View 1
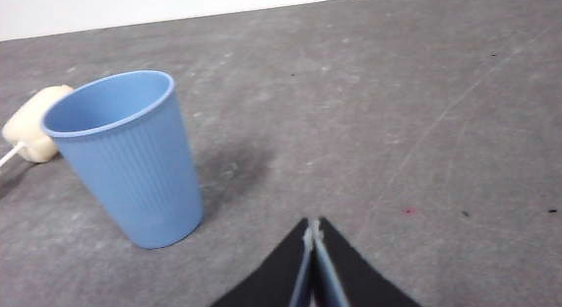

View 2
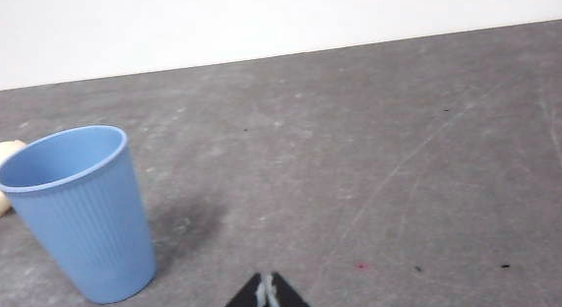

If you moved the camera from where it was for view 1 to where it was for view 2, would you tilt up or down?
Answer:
up
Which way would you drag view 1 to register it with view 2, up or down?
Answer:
down
